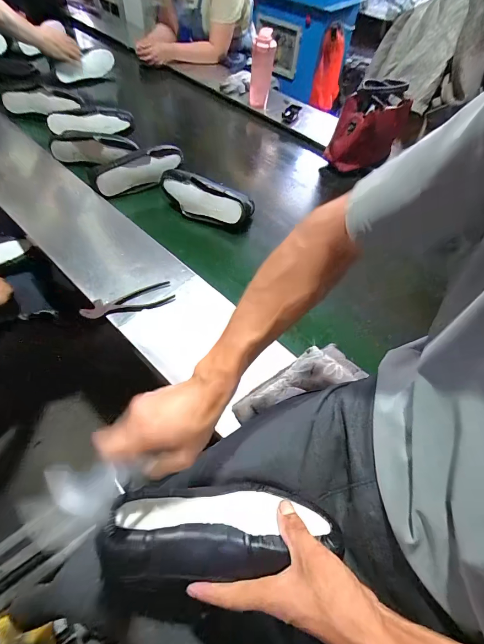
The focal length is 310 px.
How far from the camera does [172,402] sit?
1.131 ft

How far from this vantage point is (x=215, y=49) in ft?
4.68

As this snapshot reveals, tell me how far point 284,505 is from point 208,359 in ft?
0.60

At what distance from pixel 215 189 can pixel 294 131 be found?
0.63 m

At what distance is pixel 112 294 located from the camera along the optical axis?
715 mm

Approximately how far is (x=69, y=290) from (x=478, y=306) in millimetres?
1008

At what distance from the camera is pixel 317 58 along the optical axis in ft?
6.95

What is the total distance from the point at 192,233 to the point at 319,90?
2.03 metres

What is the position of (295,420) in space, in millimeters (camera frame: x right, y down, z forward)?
(73, 134, 424)

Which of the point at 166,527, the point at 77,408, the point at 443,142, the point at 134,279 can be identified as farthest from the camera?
the point at 77,408

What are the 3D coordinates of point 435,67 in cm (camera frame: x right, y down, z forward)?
(78.3, -103.1, 126.4)

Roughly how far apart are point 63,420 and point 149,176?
87.9cm

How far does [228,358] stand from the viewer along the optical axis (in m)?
0.35

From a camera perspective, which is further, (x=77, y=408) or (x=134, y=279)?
(x=77, y=408)

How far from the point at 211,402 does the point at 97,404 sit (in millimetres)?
963

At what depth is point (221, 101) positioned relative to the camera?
1.33 meters

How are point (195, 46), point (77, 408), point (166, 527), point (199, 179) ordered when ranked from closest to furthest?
1. point (166, 527)
2. point (199, 179)
3. point (77, 408)
4. point (195, 46)

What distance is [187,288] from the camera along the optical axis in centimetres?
73.0

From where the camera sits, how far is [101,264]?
2.366ft

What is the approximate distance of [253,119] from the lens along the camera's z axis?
131.8 centimetres

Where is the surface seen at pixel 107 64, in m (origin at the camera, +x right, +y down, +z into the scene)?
(-0.571, -1.095, 1.325)

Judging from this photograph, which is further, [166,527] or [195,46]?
[195,46]
